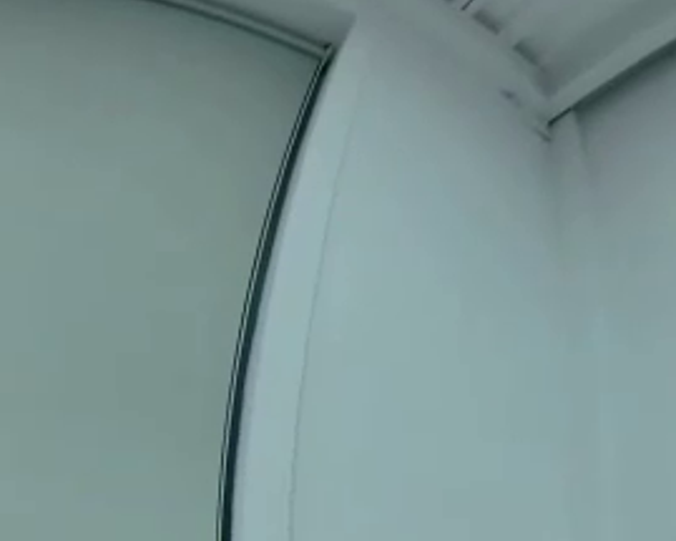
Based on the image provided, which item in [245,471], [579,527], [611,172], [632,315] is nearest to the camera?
[245,471]

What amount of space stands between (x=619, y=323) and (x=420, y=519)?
3.089ft

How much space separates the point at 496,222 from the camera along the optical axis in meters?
1.252

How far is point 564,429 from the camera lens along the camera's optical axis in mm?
989

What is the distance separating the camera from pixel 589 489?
34.49 inches

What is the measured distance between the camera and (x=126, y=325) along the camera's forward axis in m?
0.903

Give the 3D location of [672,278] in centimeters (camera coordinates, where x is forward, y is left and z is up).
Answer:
(92.0, -103.5, 4.7)

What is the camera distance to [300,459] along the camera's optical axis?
74.6 centimetres

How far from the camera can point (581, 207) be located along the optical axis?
4.401ft

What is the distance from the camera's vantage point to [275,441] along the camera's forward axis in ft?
2.423

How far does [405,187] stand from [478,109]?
0.629 metres

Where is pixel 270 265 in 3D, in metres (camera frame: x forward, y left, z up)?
(0.952, 0.159, 0.013)

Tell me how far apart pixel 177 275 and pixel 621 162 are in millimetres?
1596

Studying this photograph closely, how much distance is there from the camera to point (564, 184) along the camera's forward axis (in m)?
1.471

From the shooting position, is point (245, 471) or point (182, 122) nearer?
point (245, 471)

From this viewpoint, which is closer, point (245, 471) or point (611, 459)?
point (245, 471)

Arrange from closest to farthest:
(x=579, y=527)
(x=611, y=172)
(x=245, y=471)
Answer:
(x=245, y=471)
(x=579, y=527)
(x=611, y=172)

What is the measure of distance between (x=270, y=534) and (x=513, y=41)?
6.726 feet

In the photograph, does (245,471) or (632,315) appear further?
(632,315)

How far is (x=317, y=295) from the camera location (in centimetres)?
92.1

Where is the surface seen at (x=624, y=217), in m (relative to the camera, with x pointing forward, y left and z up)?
(1.187, -1.029, 0.266)

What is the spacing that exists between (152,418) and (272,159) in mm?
778

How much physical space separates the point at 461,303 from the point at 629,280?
648mm
